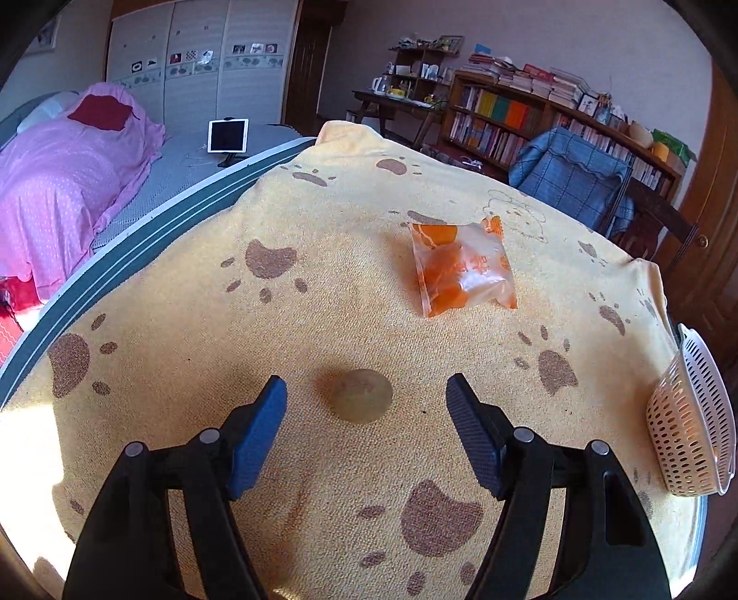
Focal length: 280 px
> How wide do my fingers need to spread to hold the small tan round fruit?
About 2.6cm.
> Depth reading at the bagged orange?
About 17.9cm.
> In this picture, how far from the camera is the small tan round fruit?
About 12.3cm.
